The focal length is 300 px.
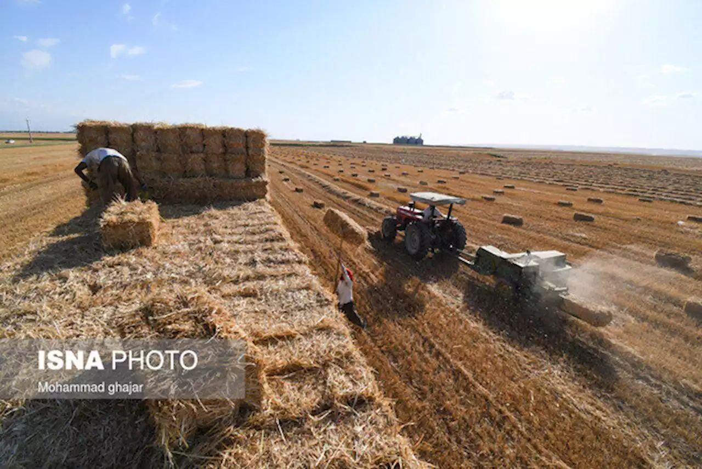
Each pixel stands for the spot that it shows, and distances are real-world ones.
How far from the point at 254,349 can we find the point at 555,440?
4047mm

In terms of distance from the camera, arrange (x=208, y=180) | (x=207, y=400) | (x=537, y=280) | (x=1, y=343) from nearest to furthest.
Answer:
(x=207, y=400)
(x=1, y=343)
(x=537, y=280)
(x=208, y=180)

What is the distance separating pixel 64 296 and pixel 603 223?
1798 centimetres

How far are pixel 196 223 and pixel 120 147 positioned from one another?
4.83 m

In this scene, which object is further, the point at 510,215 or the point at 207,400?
the point at 510,215

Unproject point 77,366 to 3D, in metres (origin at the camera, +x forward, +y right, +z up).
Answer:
(2.86, -2.63, -1.27)

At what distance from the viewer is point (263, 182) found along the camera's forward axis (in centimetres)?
1133

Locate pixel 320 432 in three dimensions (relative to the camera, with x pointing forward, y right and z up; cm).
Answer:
(278, -29, -185)

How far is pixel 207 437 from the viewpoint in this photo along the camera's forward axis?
2.54m

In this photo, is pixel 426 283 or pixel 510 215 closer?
pixel 426 283

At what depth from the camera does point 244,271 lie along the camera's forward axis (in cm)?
545

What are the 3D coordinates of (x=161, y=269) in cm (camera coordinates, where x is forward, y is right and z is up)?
(521, -333, -62)

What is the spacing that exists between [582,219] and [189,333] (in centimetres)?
1641

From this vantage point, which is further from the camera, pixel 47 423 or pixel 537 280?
pixel 537 280

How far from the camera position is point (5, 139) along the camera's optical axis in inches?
2542

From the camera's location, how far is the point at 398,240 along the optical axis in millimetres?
10383

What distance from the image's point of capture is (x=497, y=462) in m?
3.60

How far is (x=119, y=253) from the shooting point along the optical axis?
226 inches

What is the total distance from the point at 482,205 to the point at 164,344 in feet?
54.3

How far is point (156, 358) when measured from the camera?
8.46ft

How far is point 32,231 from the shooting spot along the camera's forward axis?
8.84 metres

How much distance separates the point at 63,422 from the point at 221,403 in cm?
139

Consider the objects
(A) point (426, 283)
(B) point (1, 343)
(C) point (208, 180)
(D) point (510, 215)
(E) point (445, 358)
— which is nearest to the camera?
(B) point (1, 343)
